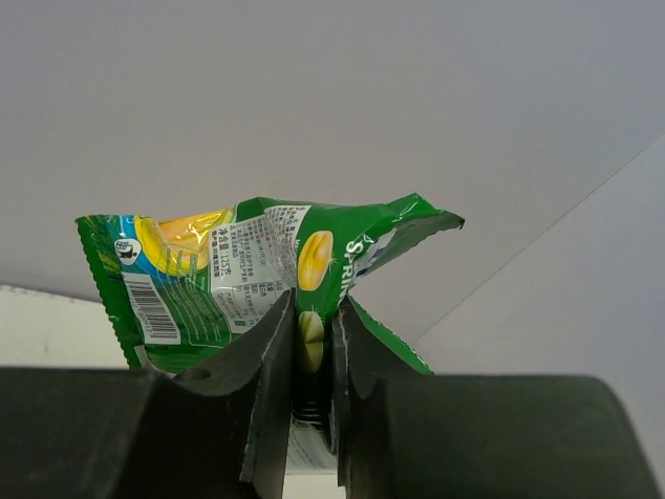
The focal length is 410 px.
point column 385, row 321 ↔ point column 298, row 431 distance (centimetres): 52.2
depth to point column 594, row 145 (centimetres): 41.7
point column 290, row 159 z-depth (centimetres): 40.8
point column 298, row 431 or point column 628, row 236 farther away: point column 628, row 236
est. distance point column 290, row 159 to point column 594, row 145 (centimetres): 31.0
